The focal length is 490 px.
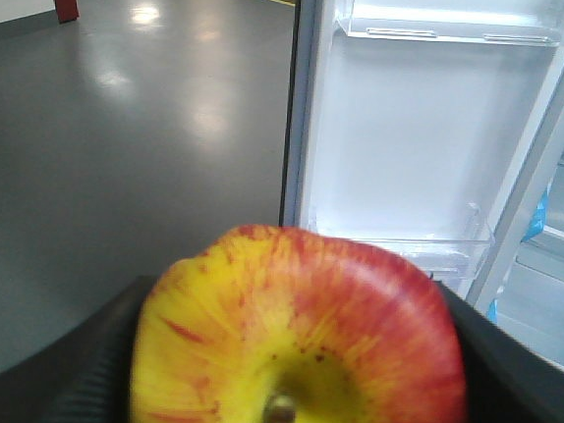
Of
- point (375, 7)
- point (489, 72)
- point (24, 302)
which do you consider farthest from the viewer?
point (24, 302)

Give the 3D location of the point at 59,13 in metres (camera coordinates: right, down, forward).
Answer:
(-1.552, -1.389, 3.391)

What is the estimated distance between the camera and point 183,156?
2234mm

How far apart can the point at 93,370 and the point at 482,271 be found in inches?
33.60

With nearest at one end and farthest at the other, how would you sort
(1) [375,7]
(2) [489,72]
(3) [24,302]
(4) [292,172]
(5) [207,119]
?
(1) [375,7], (2) [489,72], (4) [292,172], (3) [24,302], (5) [207,119]

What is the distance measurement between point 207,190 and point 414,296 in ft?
6.507

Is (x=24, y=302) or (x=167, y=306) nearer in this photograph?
(x=167, y=306)

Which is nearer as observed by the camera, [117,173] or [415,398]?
[415,398]

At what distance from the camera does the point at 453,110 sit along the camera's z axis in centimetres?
65.7

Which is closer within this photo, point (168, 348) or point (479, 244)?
point (168, 348)

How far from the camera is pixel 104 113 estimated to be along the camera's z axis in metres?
2.509

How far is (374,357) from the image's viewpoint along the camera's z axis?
0.087 metres

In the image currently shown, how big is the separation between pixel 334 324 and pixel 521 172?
0.713 metres

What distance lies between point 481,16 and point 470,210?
1.028 feet

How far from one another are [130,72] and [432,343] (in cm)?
310.2

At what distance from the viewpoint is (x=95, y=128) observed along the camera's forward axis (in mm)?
2393

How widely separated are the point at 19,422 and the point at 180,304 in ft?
0.098

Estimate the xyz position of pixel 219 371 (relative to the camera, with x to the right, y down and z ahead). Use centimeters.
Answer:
(-1.1, 2.7, 8.4)

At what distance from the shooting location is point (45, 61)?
116.33 inches

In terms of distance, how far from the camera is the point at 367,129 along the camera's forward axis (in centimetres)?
66.7

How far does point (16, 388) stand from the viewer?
7.3cm

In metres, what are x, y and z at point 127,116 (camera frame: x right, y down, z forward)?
(-0.794, -0.490, 2.495)

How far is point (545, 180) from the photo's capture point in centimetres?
71.9
